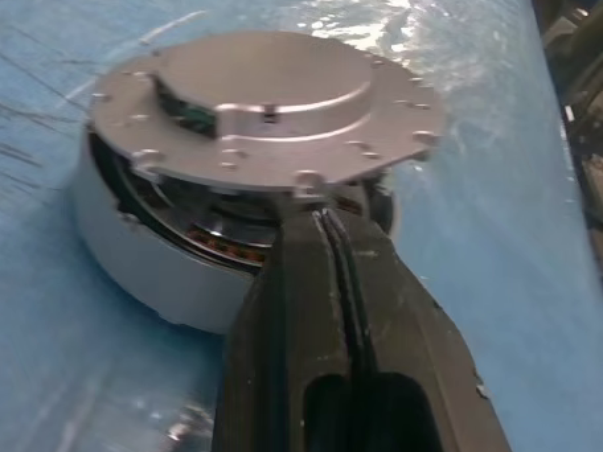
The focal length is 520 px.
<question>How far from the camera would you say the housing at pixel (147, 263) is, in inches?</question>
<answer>4.7 in</answer>
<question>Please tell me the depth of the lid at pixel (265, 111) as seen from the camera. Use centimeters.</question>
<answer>10.6 cm</answer>
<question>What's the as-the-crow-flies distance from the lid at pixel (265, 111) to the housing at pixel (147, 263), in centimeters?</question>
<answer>4.5 cm</answer>
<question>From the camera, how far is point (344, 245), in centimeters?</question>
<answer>7.9 cm</answer>
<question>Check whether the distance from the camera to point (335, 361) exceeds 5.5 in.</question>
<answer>Nope</answer>
